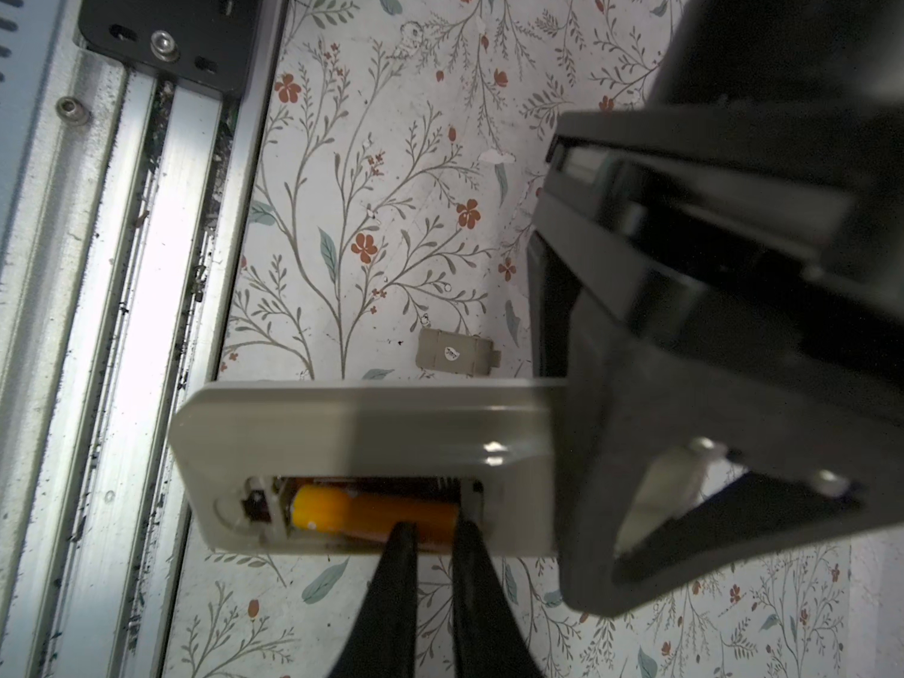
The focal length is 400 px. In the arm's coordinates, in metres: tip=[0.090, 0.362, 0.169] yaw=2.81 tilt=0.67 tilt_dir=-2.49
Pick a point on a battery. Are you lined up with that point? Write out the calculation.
Battery: at (350, 512)
Where the gripper would land if lowered straight down: (430, 544)
Offset right in the image ≈ -0.017 m
Offset up in the image ≈ 0.008 m
Image right, in the arm's axes = (cos(yaw), sin(yaw)) = (cos(2.81), sin(2.81)) = (-0.946, 0.326)
Image up, in the arm's axes = (-sin(yaw), cos(yaw)) = (-0.326, -0.946)
Move = offset right × image right + offset up × image up = -0.017 × (-0.946, 0.326) + 0.008 × (-0.326, -0.946) = (0.013, -0.013) m
New position = tip + move = (0.090, 0.362) + (0.013, -0.013) = (0.103, 0.349) m
Length of the move = √(0.013² + (-0.013)²) = 0.018 m
Lined up (within 0.02 m)? 0.018 < 0.02, so yes
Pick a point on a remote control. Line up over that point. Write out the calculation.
Remote control: at (362, 425)
Where the gripper would land if lowered straight down: (430, 544)
Offset right in the image ≈ -0.017 m
Offset up in the image ≈ 0.028 m
Image right, in the arm's axes = (cos(yaw), sin(yaw)) = (cos(2.81), sin(2.81)) = (-0.946, 0.326)
Image up, in the arm's axes = (-sin(yaw), cos(yaw)) = (-0.326, -0.946)
Move = offset right × image right + offset up × image up = -0.017 × (-0.946, 0.326) + 0.028 × (-0.326, -0.946) = (0.007, -0.032) m
New position = tip + move = (0.090, 0.362) + (0.007, -0.032) = (0.097, 0.330) m
Length of the move = √(0.007² + (-0.032)²) = 0.033 m
Lined up before the move (within 0.02 m)? 0.033 ≥ 0.02, so no
